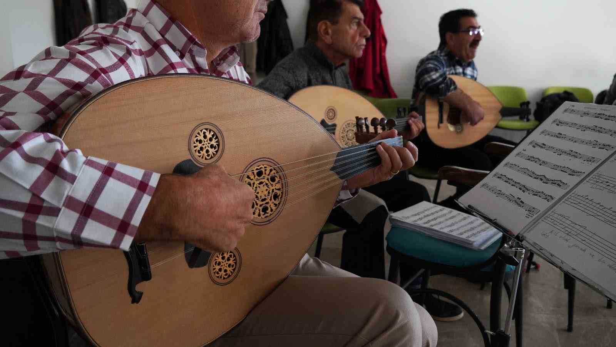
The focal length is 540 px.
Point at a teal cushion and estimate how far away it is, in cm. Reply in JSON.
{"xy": [439, 249], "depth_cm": 129.3}
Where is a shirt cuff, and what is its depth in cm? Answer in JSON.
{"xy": [104, 205], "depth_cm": 71.1}
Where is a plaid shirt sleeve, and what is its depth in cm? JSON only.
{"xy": [434, 77], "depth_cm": 230.2}
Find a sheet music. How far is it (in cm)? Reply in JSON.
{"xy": [446, 224], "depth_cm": 139.0}
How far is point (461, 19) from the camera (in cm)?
252.3
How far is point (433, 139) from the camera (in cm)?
221.8
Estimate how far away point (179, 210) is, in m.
0.76
